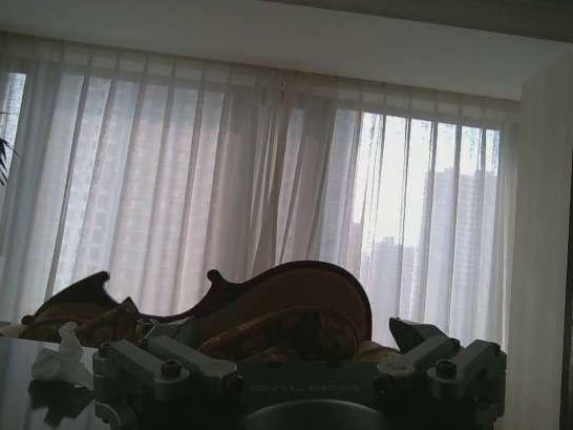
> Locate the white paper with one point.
(61,360)
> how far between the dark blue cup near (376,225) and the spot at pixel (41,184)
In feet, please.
not visible
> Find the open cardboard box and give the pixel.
not visible
